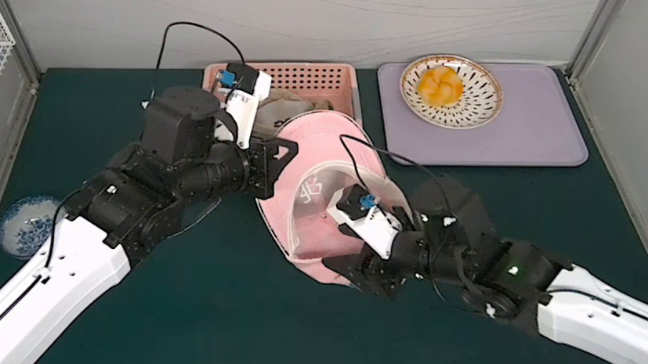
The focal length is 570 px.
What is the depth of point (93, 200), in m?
0.514
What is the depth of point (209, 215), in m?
0.636
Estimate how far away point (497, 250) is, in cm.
62.0
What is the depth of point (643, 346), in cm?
48.5
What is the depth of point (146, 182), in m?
0.557
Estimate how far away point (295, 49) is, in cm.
121.5
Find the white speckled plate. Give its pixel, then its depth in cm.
(479, 104), 116.4 cm
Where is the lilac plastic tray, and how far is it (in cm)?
(537, 122), 113.5 cm
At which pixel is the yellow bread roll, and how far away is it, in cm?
(440, 85), 116.5 cm
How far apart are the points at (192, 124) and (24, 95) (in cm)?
85.7
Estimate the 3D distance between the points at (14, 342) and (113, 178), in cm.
16.1
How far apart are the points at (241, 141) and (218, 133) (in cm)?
7.4
